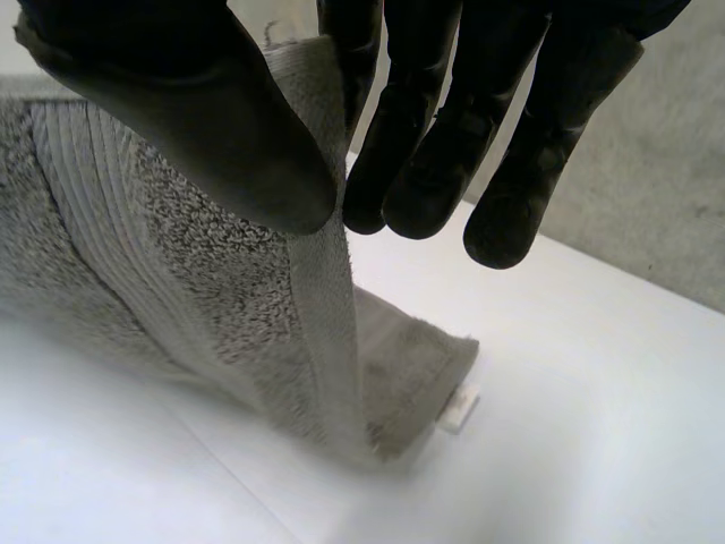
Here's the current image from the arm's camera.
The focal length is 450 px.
- what's the real distance point (402, 427) to point (352, 465)
I need it in inches. A rough figure will do.
- approx 2 inches
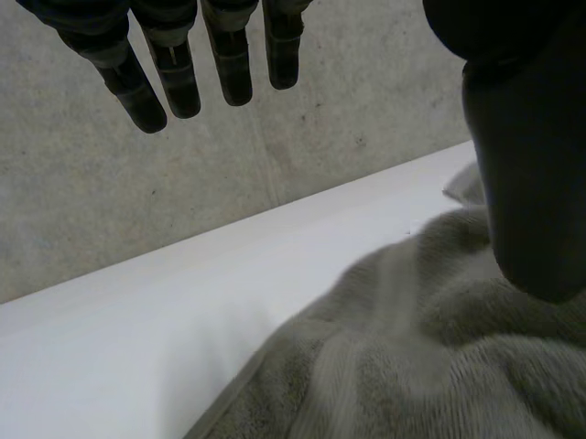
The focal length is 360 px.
- what's the real distance point (56, 332) to point (207, 227)
I need it in inches. A rough figure will do.
- approx 12 inches
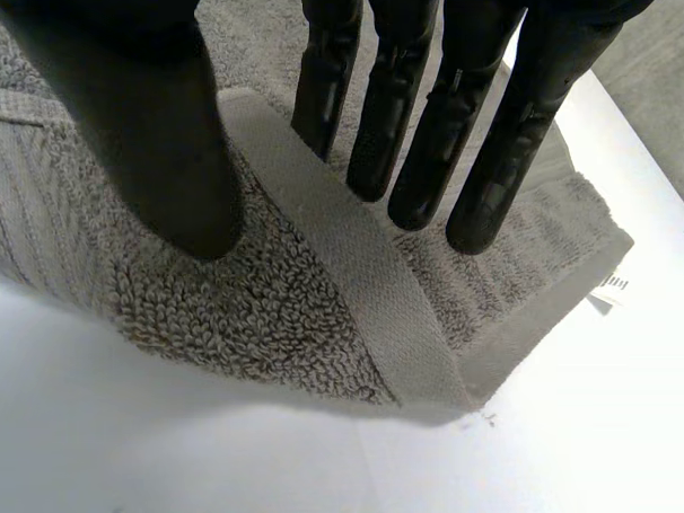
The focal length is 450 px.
- what's the real distance point (193, 386) to point (339, 306)
I need it in inches. A rough figure will do.
- approx 2 inches
